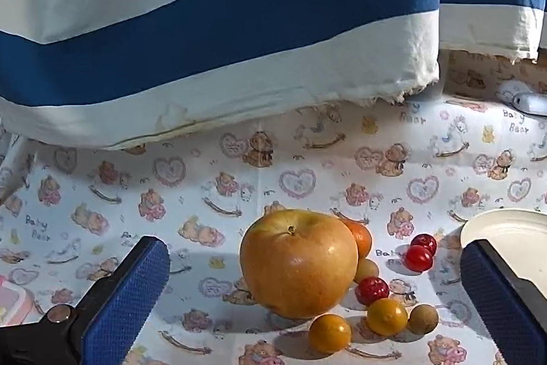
What's the big yellow apple's width (mm)? Just the number. -> 79
How far is the big yellow apple from where the picture was taken (mm)? Just the number. -> 207
